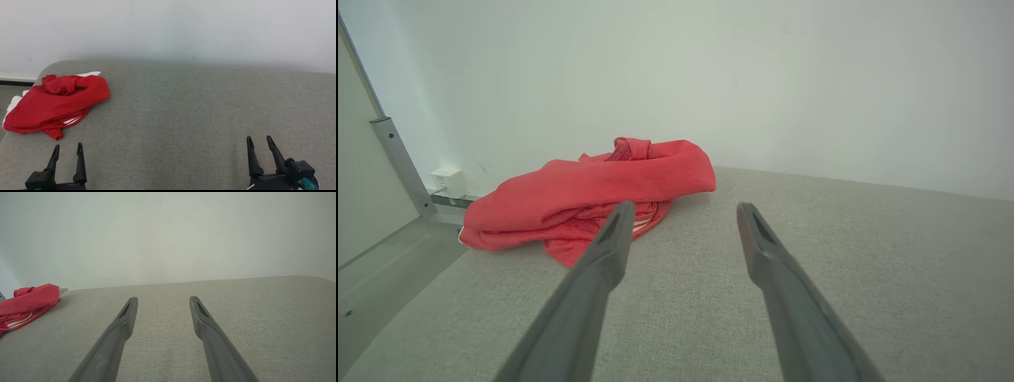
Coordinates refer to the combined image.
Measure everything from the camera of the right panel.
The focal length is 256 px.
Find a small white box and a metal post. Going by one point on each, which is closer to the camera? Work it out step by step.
Small white box: at (449, 180), depth ≈ 80.7 cm
Metal post: at (400, 164), depth ≈ 69.0 cm
Depths: 69.0 < 80.7
Answer: metal post
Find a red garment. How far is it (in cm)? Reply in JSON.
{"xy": [591, 185], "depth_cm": 26.6}
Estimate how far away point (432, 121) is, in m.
0.763
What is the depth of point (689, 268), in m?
0.262
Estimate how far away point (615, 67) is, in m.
0.610
